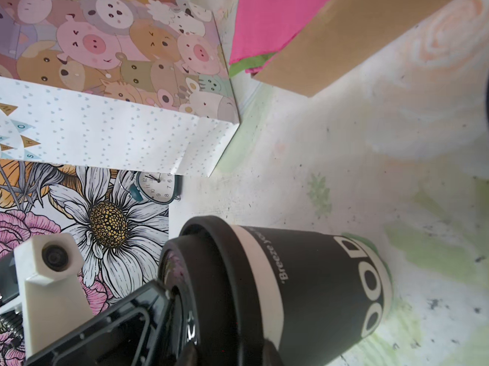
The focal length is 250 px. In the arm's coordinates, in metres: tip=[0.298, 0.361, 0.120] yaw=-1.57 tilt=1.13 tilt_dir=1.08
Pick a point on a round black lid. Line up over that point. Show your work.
Round black lid: pixel (218, 285)
Where the gripper would land: (304, 329)
Offset right in the picture ≈ -0.006 m
Offset up in the picture ≈ 0.023 m
Picture right, in the arm's axes = (cos(yaw), sin(yaw)) = (cos(-1.57), sin(-1.57)) = (0.001, -1.000)
Picture up, in the arm's axes = (-sin(yaw), cos(yaw)) = (1.000, 0.001)
Move = offset right × picture right + offset up × picture up = -0.006 × (0.001, -1.000) + 0.023 × (1.000, 0.001) = (0.023, 0.006) m
Goal = tip + move = (0.298, 0.361) + (0.023, 0.006) = (0.321, 0.367) m
Length of the move = √(0.023² + 0.006²) = 0.024 m
Lined up before moving (within 0.02 m)? 0.024 ≥ 0.02, so no
